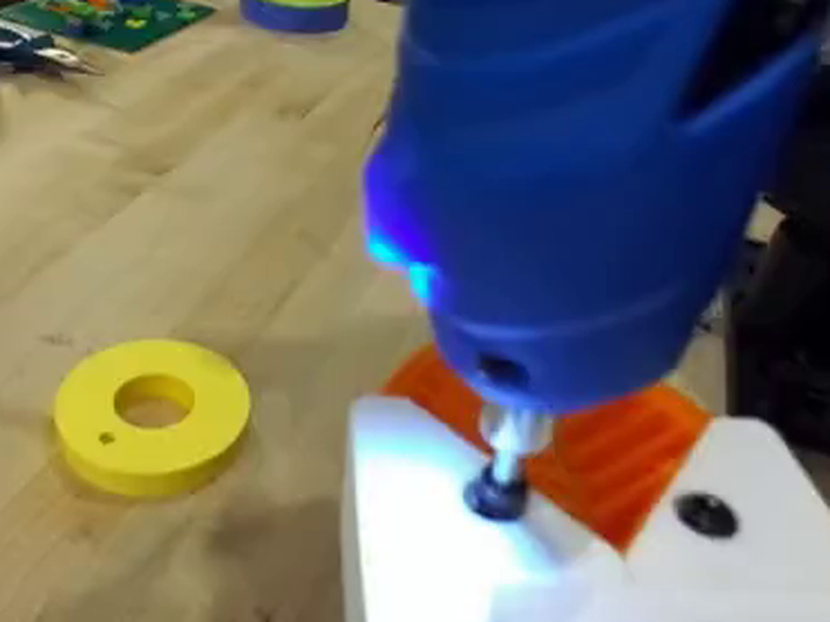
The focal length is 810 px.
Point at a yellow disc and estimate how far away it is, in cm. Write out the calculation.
Position in the image: (133, 459)
Edge pixels: (54, 418), (247, 418)
Span in the image = 247 - 54 = 193 px
Actual span ≈ 8.5 cm
Distance from the camera = focal length · actual span / span in the image = 810 · 8.5 / 193 = 35.7 cm
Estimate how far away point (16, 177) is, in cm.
56.0
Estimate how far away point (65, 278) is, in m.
0.47
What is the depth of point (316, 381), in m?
0.42
